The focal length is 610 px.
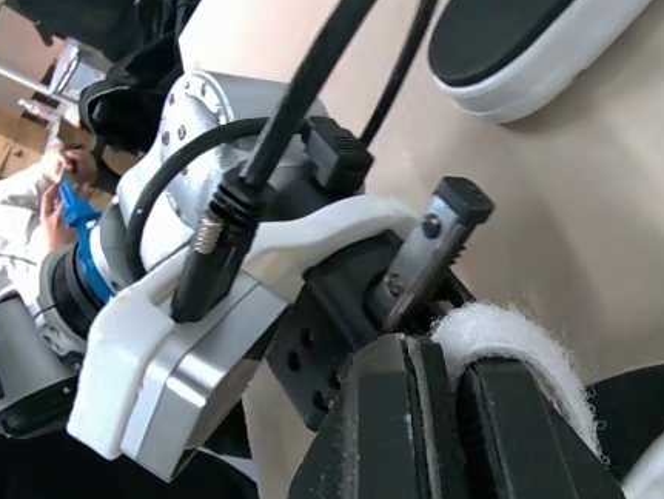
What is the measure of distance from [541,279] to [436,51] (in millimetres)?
111

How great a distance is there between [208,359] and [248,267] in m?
0.03

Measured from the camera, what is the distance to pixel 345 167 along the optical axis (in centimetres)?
18.2

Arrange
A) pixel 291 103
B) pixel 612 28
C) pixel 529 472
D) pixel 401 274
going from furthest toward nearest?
pixel 612 28 → pixel 401 274 → pixel 291 103 → pixel 529 472

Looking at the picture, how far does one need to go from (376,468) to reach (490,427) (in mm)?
15

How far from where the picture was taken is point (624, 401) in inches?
5.92

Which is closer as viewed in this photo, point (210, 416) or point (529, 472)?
point (529, 472)

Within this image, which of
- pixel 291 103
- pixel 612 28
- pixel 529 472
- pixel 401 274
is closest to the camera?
pixel 529 472

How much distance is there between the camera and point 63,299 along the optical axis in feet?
0.92

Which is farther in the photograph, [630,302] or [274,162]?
[630,302]

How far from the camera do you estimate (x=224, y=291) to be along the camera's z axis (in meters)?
0.13

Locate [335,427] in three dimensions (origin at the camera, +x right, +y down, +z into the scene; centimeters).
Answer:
(0.0, 2.0, 6.8)

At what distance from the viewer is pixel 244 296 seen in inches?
5.68

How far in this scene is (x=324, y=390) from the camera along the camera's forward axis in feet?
0.54

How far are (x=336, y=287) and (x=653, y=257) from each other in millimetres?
90

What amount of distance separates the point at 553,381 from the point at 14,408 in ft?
0.93

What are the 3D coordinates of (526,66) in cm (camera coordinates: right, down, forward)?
(6.8, -6.4, 21.5)

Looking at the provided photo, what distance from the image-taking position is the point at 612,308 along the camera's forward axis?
16.8 cm

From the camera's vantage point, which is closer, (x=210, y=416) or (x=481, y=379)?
(x=481, y=379)

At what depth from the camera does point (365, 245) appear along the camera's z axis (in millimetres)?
168

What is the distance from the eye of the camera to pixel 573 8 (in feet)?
0.68

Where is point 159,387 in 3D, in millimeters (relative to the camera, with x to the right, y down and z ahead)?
(-37, 29, 129)
